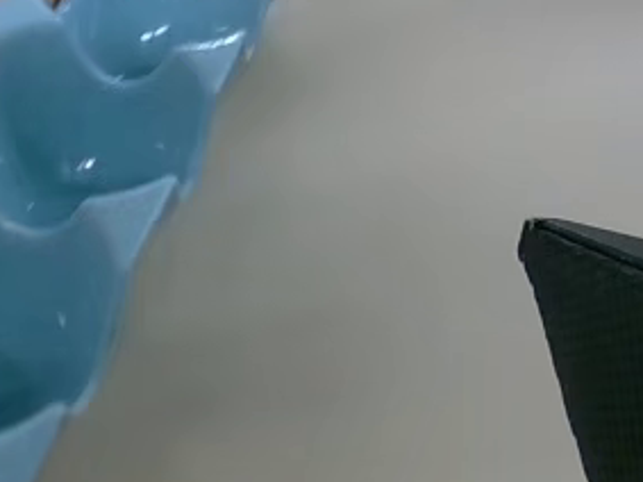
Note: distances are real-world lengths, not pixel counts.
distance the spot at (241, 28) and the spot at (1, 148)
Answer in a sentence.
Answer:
The spot at (1, 148) lies at a distance from the spot at (241, 28) of about 0.068 m.
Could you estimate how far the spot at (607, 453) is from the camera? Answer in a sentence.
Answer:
Relative to the camera, the spot at (607, 453) sits at a depth of 0.093 m.
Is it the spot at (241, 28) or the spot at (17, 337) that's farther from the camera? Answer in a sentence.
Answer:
Ranking the spot at (241, 28) and the spot at (17, 337) by depth, the farther comes out as the spot at (241, 28).
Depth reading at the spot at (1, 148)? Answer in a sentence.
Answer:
The spot at (1, 148) appears at a camera distance of 0.167 m.
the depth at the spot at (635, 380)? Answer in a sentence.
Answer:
The distance from the camera to the spot at (635, 380) is 0.087 m.
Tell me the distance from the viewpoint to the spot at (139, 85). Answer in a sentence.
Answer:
Seen from the camera, the spot at (139, 85) lies at a depth of 0.183 m.
